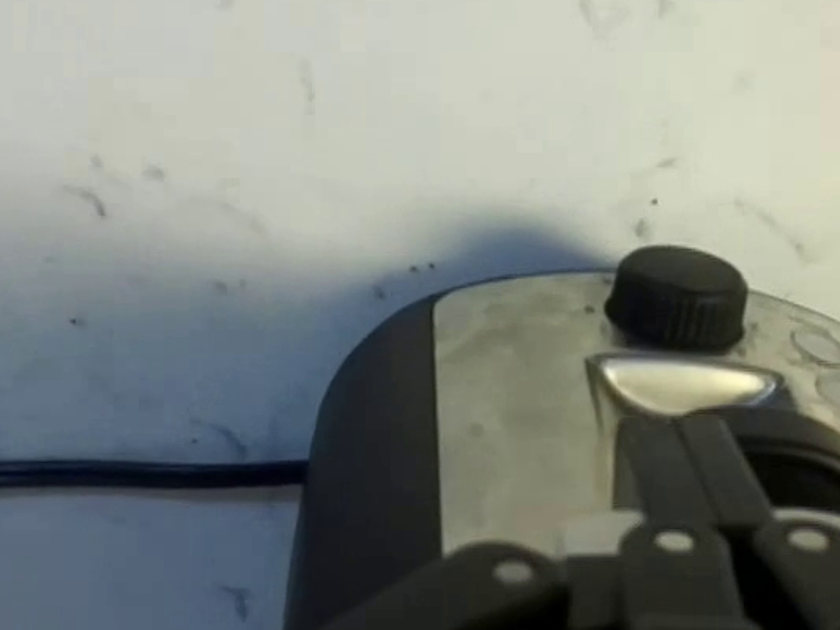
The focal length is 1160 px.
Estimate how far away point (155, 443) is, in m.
0.301
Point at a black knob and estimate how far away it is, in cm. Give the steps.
Location: (675, 301)
Edges: (610, 291), (746, 307)
Apparent size = √((746 - 610)² + (307 - 291)²) = 137 px
Physical size ≈ 2.7 cm
Depth = focal length · physical size / apparent size = 1160 · 2.7 / 137 = 22.9 cm
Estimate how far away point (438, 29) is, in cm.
25.1
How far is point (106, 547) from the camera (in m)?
0.318
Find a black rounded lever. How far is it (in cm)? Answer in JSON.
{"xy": [812, 454], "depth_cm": 20.0}
